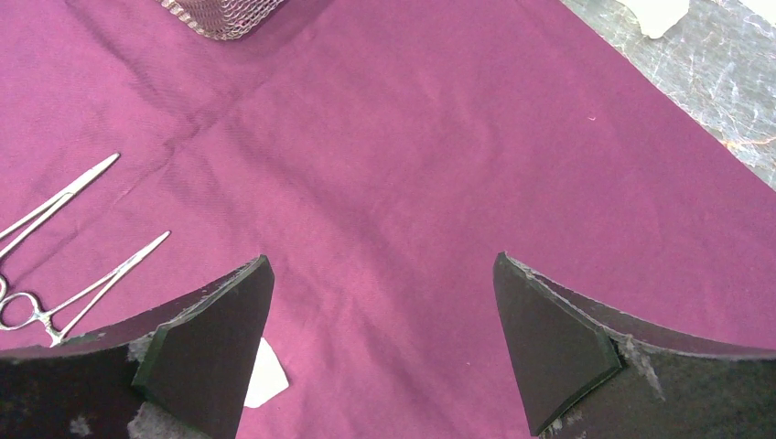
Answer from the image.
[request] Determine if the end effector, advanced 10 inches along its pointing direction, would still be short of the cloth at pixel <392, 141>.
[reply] Nope
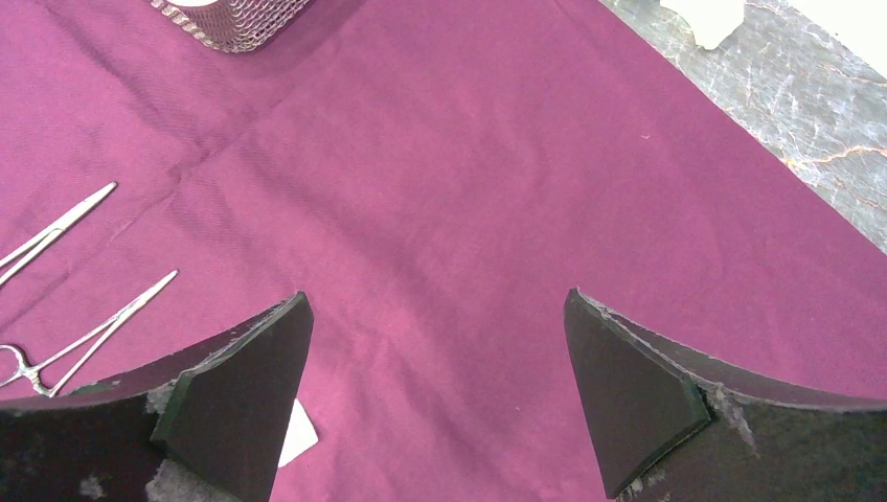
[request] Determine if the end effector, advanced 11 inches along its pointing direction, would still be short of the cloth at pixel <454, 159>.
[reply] Nope
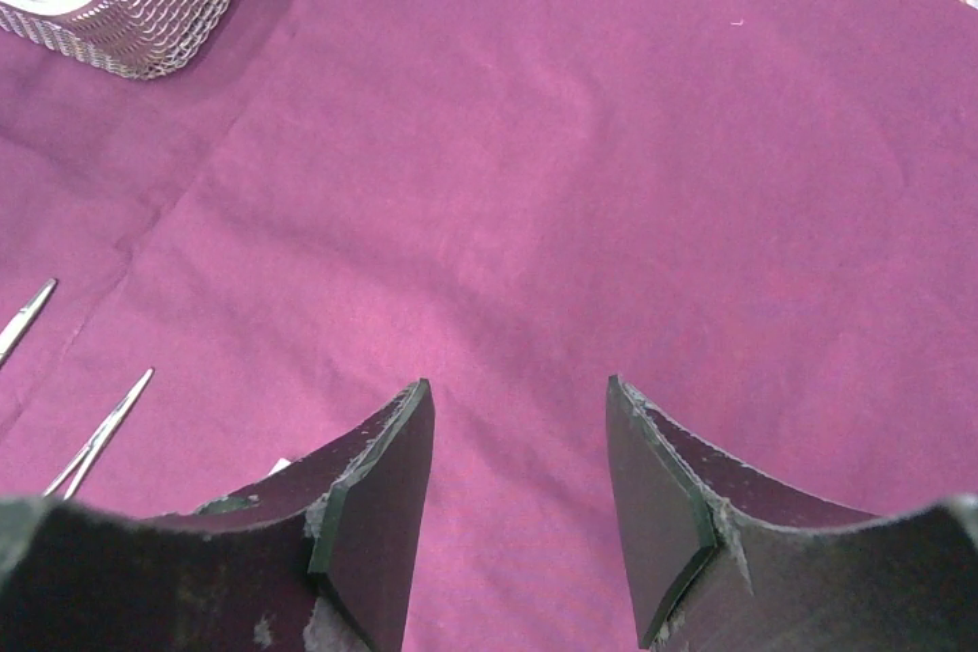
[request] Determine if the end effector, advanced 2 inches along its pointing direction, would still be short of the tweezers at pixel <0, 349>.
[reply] Yep
